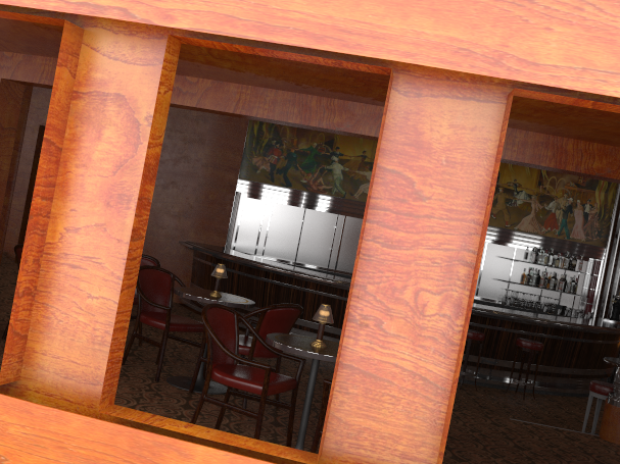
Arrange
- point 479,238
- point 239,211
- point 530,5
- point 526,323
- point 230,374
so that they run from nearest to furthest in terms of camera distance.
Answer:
1. point 530,5
2. point 479,238
3. point 230,374
4. point 526,323
5. point 239,211

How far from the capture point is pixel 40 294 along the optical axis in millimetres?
3590

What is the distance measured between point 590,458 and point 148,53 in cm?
533

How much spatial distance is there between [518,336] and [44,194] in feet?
33.1

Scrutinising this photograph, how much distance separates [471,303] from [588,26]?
1025mm

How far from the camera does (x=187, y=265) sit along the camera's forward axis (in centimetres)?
1495

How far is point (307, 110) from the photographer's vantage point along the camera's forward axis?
5908 millimetres

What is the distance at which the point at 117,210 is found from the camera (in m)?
3.53

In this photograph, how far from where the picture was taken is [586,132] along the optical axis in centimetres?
533

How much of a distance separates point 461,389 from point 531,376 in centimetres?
156

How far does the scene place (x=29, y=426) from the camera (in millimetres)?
3349

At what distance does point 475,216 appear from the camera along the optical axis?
3339mm

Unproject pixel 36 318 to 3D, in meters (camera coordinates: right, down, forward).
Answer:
(-1.10, 0.35, 3.59)

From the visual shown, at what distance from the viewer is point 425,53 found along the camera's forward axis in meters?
3.14

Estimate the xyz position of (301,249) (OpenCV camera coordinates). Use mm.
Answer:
(-143, 295, 15489)

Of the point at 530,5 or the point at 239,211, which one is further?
the point at 239,211

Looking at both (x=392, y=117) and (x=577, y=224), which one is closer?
(x=392, y=117)

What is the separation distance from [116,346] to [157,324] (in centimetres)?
361

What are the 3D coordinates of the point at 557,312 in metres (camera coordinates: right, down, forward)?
(4.09, 1.34, 15.32)

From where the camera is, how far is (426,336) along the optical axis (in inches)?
132

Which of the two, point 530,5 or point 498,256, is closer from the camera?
point 530,5

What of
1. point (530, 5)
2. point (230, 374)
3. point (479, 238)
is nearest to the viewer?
point (530, 5)

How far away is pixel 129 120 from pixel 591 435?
20.1ft
